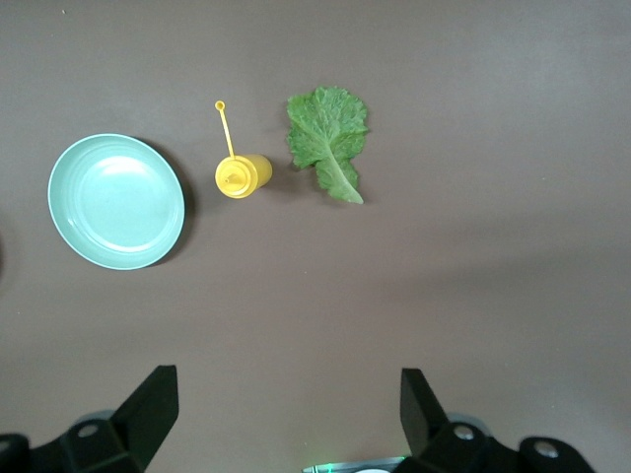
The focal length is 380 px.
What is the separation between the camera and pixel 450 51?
522 millimetres

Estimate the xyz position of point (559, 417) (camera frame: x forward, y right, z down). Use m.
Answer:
(0.644, 0.412, 0.306)

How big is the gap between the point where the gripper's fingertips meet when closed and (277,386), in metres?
0.515

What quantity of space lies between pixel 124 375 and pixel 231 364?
0.184 metres

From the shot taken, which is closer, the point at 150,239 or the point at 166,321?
the point at 150,239

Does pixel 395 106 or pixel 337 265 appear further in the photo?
pixel 337 265

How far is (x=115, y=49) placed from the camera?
1.728 ft

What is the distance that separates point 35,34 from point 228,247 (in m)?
0.394

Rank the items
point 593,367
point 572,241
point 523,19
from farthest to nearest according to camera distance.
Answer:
point 593,367 → point 572,241 → point 523,19

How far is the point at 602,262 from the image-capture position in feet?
1.917

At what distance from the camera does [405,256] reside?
0.587 metres

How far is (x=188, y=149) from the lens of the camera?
0.555 m

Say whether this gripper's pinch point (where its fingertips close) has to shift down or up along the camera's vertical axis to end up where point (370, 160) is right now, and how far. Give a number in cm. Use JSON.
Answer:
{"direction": "up", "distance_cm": 17.3}

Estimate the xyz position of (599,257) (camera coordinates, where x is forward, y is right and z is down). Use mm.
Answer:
(583, 435, 30)

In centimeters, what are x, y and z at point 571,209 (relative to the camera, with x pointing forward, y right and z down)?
(56.7, 38.0, -4.3)

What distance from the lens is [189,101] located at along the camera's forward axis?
1.772 ft

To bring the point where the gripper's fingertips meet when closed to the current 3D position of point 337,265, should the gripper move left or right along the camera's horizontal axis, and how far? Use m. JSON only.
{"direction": "right", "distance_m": 0.041}

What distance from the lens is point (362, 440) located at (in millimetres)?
659

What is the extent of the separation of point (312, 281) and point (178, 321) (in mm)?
227

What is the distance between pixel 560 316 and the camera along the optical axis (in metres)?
0.605

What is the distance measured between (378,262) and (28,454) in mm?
516

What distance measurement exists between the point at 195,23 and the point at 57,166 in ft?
0.918

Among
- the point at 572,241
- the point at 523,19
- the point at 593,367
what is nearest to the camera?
the point at 523,19

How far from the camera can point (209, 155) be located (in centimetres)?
55.7

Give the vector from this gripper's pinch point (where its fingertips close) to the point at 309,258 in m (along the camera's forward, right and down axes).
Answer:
(0.425, -0.003, -0.028)

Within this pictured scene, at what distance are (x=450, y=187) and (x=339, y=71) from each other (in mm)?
231

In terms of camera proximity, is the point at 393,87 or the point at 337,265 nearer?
the point at 393,87
